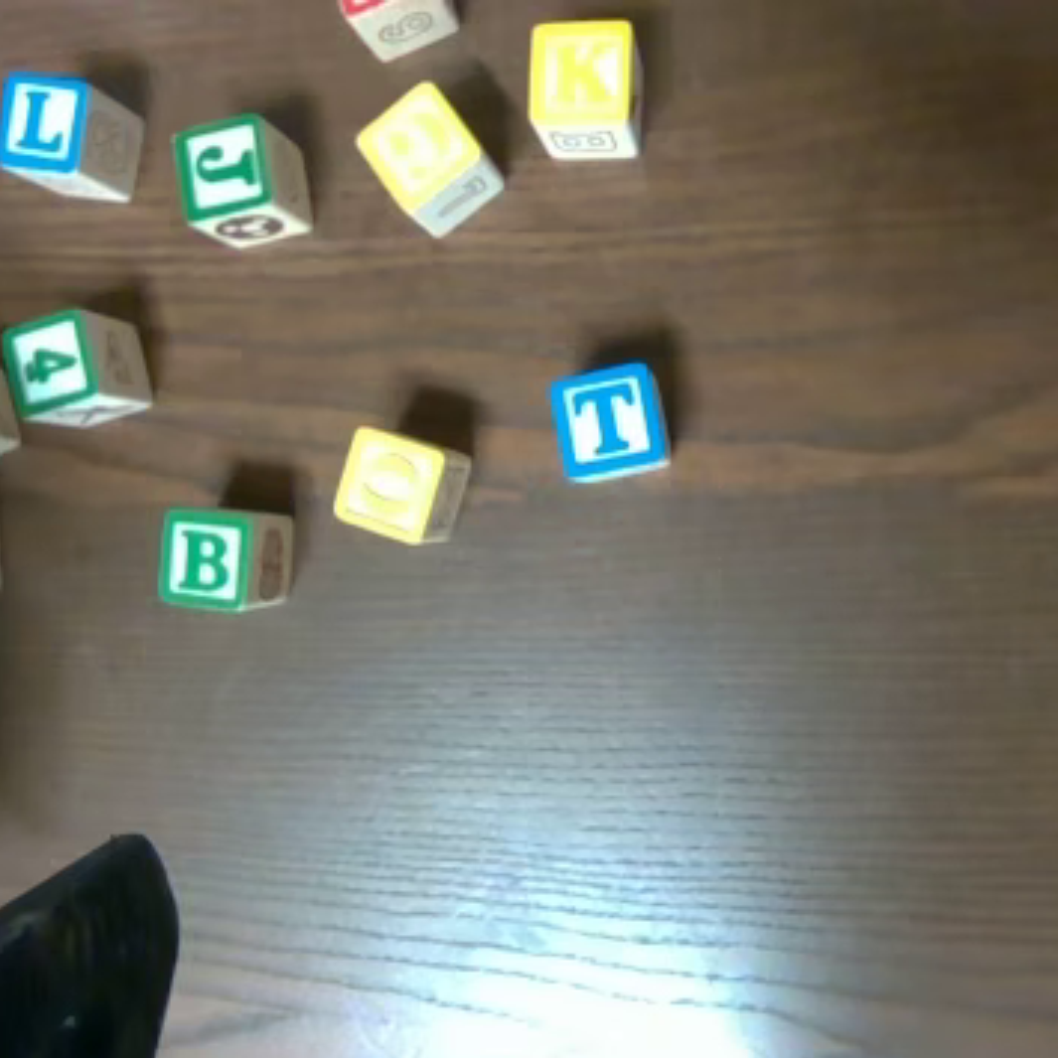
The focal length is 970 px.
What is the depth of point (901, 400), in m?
0.30
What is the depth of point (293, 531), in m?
0.33
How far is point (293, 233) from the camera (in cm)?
32.8
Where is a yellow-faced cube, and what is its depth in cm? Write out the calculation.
Location: (400, 490)
Opposite edges: (344, 470), (460, 507)
Size in pixels = √((460 − 344)² + (507 − 470)²) = 122 px
Real size ≈ 3.8 cm
Depth = focal length × real size ÷ size in pixels = 970 × 3.8 ÷ 122 = 30.2 cm
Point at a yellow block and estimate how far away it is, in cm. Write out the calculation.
Location: (421, 147)
Opposite edges: (378, 178), (458, 116)
Size in pixels = √((458 − 378)² + (178 − 116)²) = 101 px
Real size ≈ 3.1 cm
Depth = focal length × real size ÷ size in pixels = 970 × 3.1 ÷ 101 = 29.8 cm
